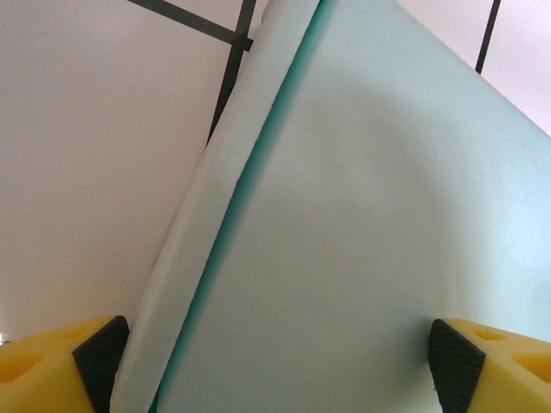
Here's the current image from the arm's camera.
How far does the spot at pixel (28, 172) lie from the point of view of this shot in inches?
=> Around 3.4 inches
Checking: how far is the spot at pixel (80, 124) from my camera right now in inches?
=> Around 3.5 inches
Which is the more distant of the spot at pixel (444, 392) and the spot at pixel (523, 325)?
=> The spot at pixel (523, 325)
How far is the spot at pixel (164, 82) from where the picture was taken in inches?
=> Around 3.8 inches
Looking at this photo, what's the depth of the spot at pixel (206, 109) in inches?
=> Around 4.0 inches
Along the viewing direction, how far away is the spot at pixel (305, 153) in inches?
=> Around 2.8 inches
Based on this photo, what's the distance between the spot at pixel (80, 124) and the spot at pixel (164, 82) in inches?
=> Around 1.0 inches
